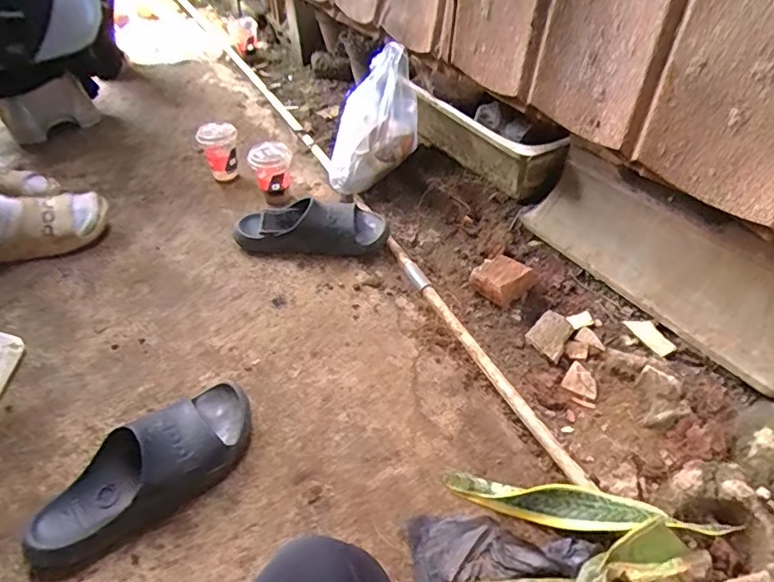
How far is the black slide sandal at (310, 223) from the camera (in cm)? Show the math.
Edges: (234, 226), (389, 230)
Real size ≈ 30.6 cm
Size in the image = √((389 - 234)² + (230 - 226)²) = 155 px
Focal length ≈ 540 px
Depth = focal length · real size / size in the image = 540 · 30.6 / 155 = 106.6 cm
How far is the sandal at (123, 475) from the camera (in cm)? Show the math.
Edges: (22, 540), (250, 410)
Real size ≈ 33.9 cm
Size in the image = √((250 - 22)² + (540 - 410)²) = 262 px
Depth = focal length · real size / size in the image = 540 · 33.9 / 262 = 69.9 cm
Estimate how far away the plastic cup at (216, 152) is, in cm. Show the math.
Edges: (217, 122), (217, 181)
Real size ≈ 13.7 cm
Size in the image = 181 - 122 = 59 px
Depth = focal length · real size / size in the image = 540 · 13.7 / 59 = 125.4 cm
